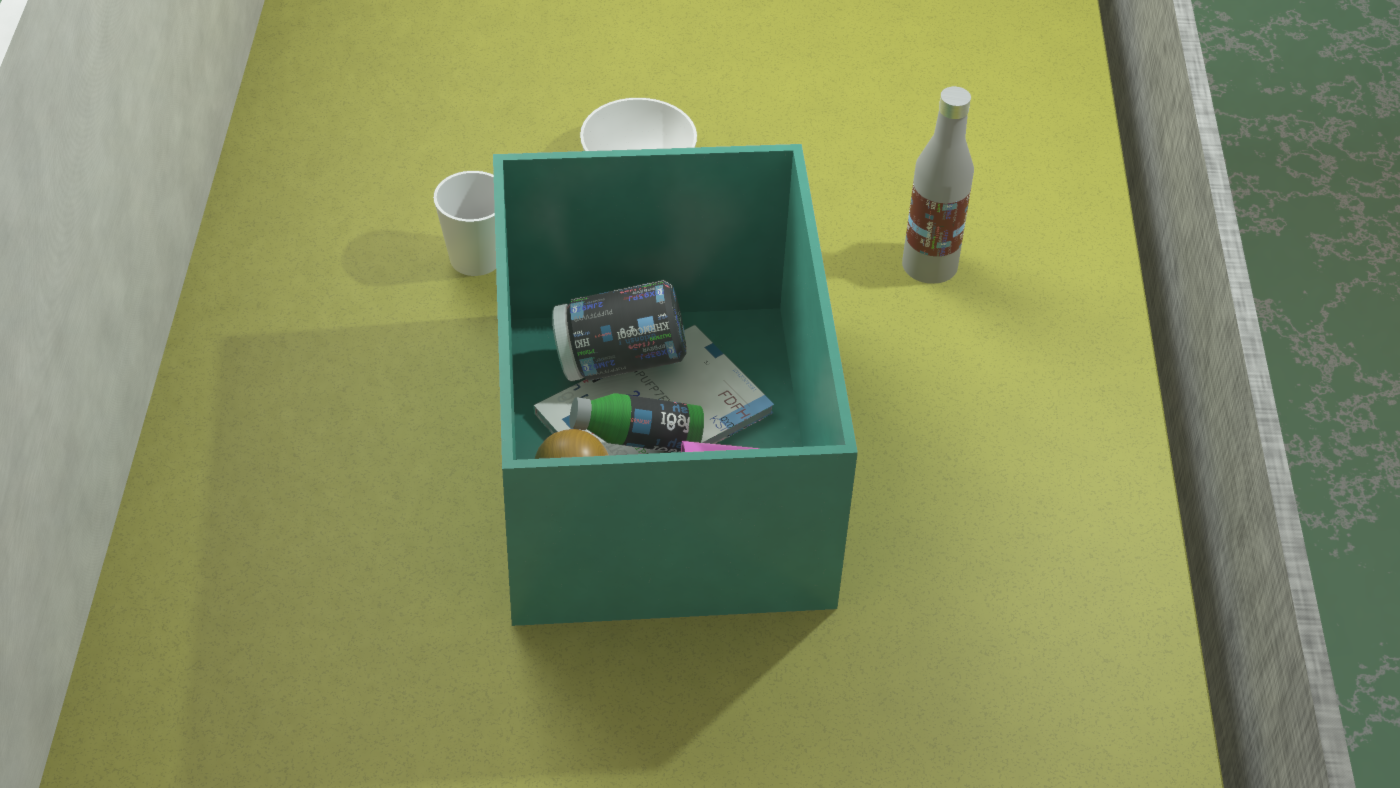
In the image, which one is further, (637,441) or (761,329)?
(761,329)

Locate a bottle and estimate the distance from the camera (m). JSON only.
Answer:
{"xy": [639, 421], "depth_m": 1.980}

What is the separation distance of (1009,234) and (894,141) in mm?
191

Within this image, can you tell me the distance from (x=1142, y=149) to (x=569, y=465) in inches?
39.27

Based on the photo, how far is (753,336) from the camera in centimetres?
216.4

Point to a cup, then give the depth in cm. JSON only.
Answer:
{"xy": [468, 221], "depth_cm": 214.3}

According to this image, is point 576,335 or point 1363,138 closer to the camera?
point 576,335

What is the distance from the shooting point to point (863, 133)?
7.852 feet

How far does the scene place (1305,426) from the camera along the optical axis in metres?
3.075

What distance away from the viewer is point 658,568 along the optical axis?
6.117 feet

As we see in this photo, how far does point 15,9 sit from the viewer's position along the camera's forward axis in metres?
1.651

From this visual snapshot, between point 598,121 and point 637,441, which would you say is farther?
point 598,121

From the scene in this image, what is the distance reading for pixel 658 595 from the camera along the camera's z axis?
1894mm

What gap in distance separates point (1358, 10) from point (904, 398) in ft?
6.708

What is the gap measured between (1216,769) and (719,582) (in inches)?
18.32

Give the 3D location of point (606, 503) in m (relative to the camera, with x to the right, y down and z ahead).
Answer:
(-0.080, 0.094, 1.792)

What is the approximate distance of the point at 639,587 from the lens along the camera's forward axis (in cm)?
188.2

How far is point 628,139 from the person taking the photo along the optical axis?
92.86 inches

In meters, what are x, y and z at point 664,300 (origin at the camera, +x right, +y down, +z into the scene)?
(-0.035, -0.091, 2.039)
